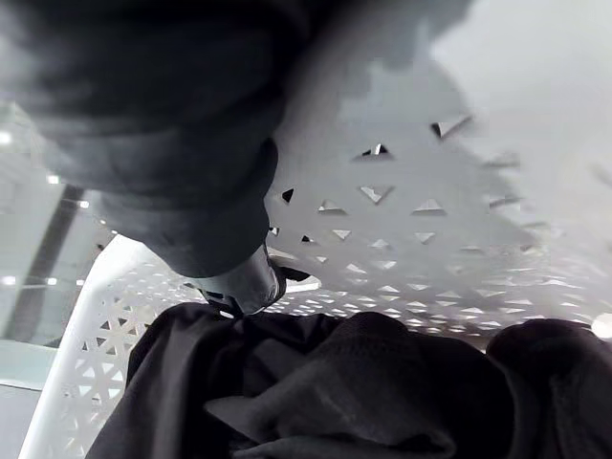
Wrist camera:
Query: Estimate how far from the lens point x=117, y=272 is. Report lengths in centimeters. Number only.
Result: 18.4
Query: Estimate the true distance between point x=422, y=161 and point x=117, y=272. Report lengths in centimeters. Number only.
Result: 18.8
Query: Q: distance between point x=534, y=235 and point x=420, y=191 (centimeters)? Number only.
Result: 3.3
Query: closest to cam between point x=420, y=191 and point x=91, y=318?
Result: point x=420, y=191
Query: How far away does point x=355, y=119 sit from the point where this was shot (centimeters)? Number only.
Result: 6.1
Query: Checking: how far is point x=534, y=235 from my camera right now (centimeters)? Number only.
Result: 7.6
